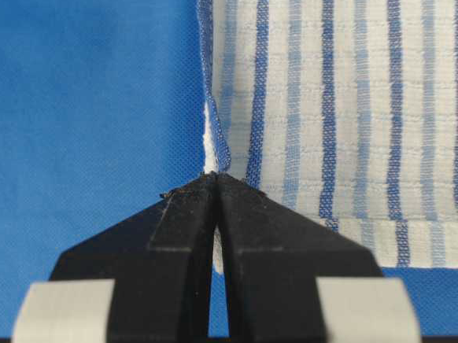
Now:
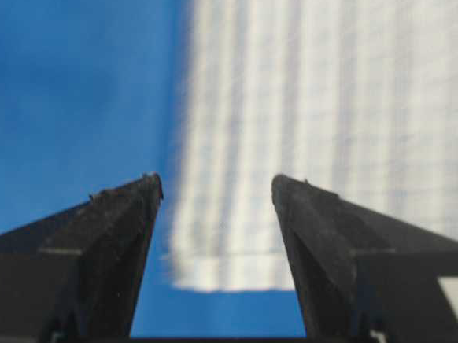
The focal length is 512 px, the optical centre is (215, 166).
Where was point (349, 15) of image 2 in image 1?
out of view
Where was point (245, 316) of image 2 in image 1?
hidden
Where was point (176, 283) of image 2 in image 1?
hidden
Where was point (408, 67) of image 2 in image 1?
out of view
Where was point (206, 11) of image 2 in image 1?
out of view
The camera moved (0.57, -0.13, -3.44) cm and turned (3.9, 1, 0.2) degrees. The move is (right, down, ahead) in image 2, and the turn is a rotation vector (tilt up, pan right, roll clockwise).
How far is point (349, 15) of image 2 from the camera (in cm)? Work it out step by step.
Match in image 1: out of view, so can't triangulate
Estimated depth ~ 24.9 cm
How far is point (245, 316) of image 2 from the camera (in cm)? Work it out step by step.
Match in image 1: hidden, so can't triangulate
Estimated depth ~ 24.9 cm
